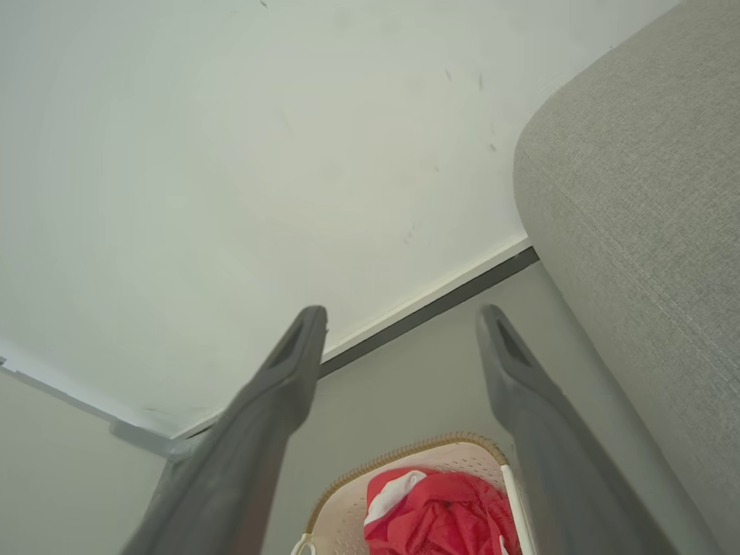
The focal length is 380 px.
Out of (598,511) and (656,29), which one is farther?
(656,29)

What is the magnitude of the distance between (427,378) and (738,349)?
0.58m

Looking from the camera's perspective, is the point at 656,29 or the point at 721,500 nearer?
the point at 721,500

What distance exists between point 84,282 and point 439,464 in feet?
2.44

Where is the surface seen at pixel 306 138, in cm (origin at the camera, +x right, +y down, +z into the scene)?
(-9.3, -20.8, 59.8)

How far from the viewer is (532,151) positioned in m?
0.39

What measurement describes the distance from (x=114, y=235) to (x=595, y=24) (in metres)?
0.82

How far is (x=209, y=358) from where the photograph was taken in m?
0.90

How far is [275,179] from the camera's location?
640 millimetres

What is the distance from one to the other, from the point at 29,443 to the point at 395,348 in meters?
0.80

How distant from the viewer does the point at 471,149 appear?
591 mm

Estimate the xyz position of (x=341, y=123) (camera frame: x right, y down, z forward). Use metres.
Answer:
(-0.039, -0.226, 0.582)

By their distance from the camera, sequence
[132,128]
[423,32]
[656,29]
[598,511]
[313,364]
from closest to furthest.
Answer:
1. [598,511]
2. [313,364]
3. [656,29]
4. [423,32]
5. [132,128]

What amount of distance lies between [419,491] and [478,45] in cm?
58.7

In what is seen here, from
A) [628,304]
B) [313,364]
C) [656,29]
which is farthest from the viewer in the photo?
[656,29]

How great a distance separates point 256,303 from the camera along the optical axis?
0.79 m

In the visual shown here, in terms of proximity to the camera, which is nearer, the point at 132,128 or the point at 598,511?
the point at 598,511

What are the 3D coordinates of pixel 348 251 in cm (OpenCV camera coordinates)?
(-3.7, -4.7, 71.3)

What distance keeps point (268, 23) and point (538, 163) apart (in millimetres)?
387

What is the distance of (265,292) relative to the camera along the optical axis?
30.64 inches

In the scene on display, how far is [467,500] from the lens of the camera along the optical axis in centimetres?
45.0

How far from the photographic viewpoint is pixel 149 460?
984 mm

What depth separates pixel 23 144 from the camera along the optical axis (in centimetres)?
62.3
